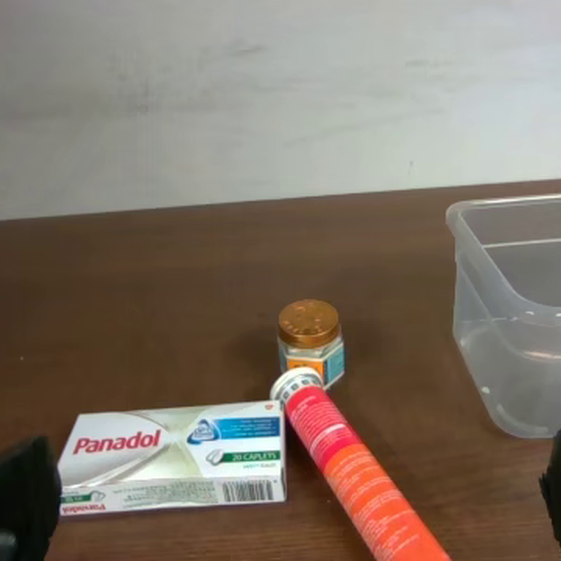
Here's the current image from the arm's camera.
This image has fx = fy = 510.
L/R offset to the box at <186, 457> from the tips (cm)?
left by 6.2
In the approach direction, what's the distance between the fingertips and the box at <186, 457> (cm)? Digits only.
12.7
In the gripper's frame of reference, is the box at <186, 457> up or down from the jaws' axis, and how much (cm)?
down by 12.7
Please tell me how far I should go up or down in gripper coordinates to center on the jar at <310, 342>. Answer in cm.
down by 10.1
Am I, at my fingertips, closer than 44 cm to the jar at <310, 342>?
yep
